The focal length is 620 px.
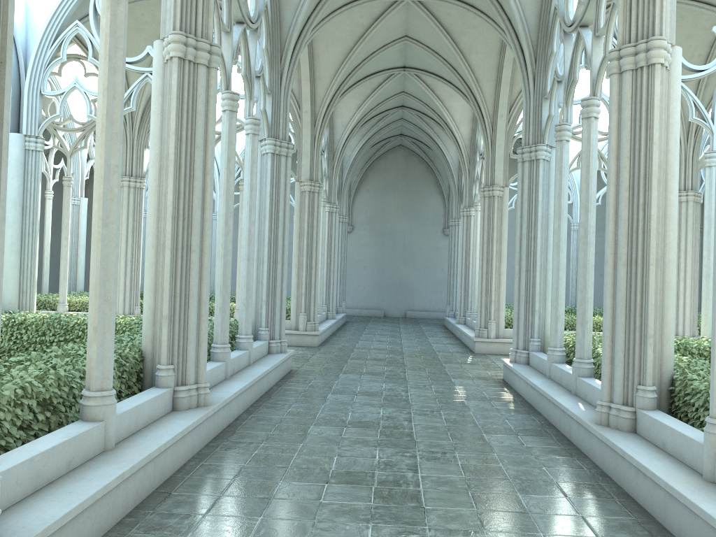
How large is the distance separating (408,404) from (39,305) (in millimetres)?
12023

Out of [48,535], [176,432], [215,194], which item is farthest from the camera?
[215,194]

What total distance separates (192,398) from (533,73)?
311 inches

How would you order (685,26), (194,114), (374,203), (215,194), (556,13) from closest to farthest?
(194,114)
(556,13)
(685,26)
(215,194)
(374,203)

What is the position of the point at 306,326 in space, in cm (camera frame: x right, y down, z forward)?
(-127, 144, 1527)

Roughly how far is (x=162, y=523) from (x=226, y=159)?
492 centimetres

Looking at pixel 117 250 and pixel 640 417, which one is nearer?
pixel 117 250

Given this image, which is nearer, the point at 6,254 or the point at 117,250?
the point at 117,250

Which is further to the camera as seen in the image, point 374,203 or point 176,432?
point 374,203

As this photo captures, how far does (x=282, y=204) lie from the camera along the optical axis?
10862 millimetres

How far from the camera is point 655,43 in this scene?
5.78m

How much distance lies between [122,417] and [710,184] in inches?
393

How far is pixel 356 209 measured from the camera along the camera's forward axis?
2820 cm

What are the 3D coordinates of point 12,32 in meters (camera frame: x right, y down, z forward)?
(-1.65, -1.13, 2.97)

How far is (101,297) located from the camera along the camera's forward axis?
4649 mm

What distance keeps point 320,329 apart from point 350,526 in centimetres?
1166

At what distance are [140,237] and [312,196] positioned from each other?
4542 millimetres

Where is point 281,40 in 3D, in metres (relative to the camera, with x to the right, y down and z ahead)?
(-1.33, -3.94, 10.74)

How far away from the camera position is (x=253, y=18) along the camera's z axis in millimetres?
9314

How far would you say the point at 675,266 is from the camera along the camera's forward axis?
6003 millimetres

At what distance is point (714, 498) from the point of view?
404 cm

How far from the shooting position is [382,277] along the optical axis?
92.1 ft

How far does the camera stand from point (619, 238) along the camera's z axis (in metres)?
6.03
